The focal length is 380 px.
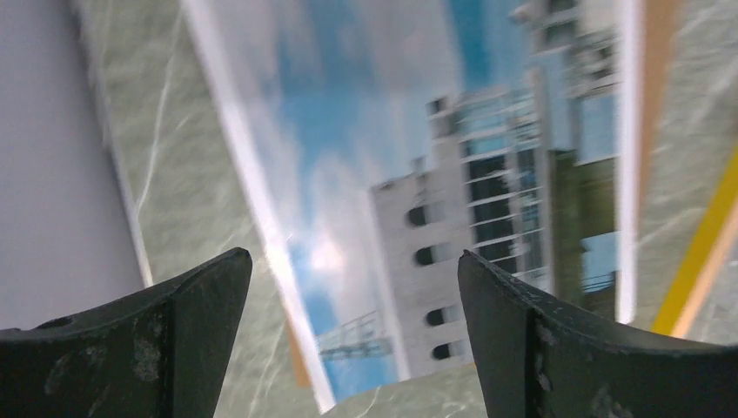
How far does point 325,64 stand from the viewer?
0.835 ft

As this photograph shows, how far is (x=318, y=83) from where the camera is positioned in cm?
25.8

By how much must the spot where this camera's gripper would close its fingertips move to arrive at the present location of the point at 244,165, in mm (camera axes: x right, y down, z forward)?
(-83, -51, 121)

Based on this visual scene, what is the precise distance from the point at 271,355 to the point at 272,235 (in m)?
0.113

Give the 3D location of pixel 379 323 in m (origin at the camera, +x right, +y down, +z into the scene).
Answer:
(0.009, 0.096, 0.323)

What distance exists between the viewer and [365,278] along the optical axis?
0.308 meters

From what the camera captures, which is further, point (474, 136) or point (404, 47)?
point (474, 136)

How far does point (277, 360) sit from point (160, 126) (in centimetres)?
21.0

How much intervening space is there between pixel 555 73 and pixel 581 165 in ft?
0.248

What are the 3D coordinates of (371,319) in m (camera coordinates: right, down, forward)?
(0.003, 0.092, 0.321)

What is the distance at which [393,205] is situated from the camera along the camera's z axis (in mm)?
292

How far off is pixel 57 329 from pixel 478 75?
267 mm

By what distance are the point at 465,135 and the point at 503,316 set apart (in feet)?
0.661

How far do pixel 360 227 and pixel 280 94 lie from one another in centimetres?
11.4

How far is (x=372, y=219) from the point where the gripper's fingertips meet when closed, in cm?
14.5

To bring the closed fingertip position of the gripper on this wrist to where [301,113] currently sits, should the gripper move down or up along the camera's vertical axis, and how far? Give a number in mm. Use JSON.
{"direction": "up", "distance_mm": 86}

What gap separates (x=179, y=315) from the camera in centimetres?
9.3

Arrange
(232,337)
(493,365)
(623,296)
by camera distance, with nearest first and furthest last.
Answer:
(493,365) → (232,337) → (623,296)

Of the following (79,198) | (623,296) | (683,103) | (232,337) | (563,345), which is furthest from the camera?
(623,296)

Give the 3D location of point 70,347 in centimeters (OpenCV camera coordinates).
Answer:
(-4.8, 2.2, 6.0)

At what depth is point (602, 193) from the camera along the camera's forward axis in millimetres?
304

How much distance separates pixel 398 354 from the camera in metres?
0.334

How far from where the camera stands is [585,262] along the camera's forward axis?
32.3cm

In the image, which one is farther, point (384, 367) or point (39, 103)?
point (384, 367)

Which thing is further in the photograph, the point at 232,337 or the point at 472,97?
the point at 472,97

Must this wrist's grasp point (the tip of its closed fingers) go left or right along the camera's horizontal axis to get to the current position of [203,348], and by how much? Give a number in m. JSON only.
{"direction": "left", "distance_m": 0.041}

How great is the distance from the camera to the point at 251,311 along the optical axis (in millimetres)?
309
